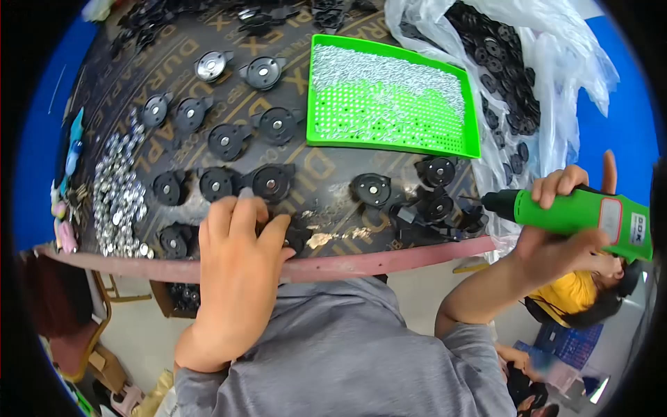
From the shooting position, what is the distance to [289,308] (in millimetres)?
298

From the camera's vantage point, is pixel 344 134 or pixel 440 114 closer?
pixel 344 134

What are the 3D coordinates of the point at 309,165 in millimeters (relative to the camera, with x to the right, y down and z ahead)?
(-38, -54, 251)

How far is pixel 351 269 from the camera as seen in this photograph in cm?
25.9

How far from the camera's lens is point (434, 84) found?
10.17 inches

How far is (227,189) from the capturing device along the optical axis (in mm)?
213

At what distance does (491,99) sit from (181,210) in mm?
552

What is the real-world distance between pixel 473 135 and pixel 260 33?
35.2 cm

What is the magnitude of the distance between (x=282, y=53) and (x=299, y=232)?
0.245 metres

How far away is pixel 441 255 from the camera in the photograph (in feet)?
0.966

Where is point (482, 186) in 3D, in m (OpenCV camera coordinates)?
(0.232, -0.040, 0.293)

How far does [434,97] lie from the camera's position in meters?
0.264

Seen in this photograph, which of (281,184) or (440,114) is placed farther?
(440,114)

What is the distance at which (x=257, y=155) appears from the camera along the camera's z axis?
0.779 ft

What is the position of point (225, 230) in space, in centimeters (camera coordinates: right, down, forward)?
(-9.2, 1.6, 15.3)

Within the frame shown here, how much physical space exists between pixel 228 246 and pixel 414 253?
235 mm

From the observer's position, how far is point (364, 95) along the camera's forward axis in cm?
24.3

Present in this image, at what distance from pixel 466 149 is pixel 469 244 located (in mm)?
152

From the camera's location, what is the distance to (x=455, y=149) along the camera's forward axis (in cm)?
27.9

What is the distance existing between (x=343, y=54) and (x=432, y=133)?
0.164 m
